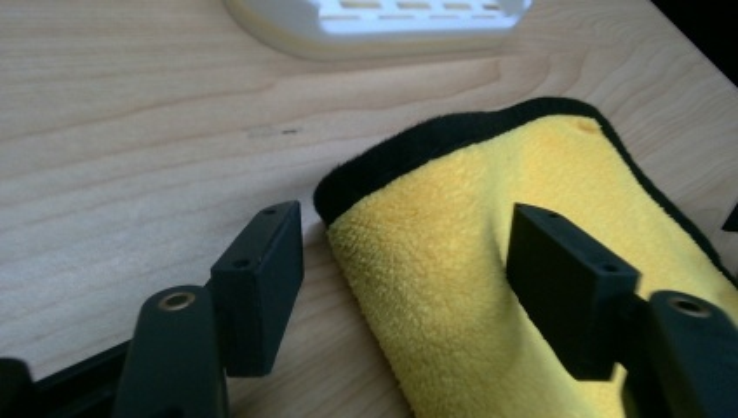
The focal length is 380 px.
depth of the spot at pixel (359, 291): 10.5 cm.
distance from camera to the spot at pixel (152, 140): 11.0 cm.
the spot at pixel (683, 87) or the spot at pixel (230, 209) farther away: The spot at pixel (683, 87).
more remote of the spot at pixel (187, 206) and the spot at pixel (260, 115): The spot at pixel (260, 115).
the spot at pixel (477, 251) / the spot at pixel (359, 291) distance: 3.4 cm.
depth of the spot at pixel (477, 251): 9.3 cm.
